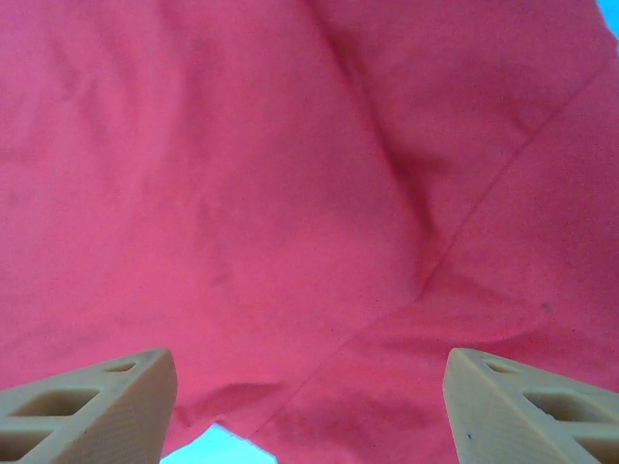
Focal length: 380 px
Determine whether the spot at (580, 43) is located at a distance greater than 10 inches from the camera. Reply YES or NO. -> NO
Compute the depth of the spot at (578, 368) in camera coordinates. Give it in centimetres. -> It's 12.1 centimetres away.
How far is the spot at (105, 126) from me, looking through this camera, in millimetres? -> I'd estimate 187 millimetres.
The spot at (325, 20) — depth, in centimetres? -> Depth: 13.8 centimetres.
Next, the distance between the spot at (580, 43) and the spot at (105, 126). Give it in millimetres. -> It's about 195 millimetres.
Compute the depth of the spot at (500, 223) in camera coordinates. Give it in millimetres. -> 125 millimetres.
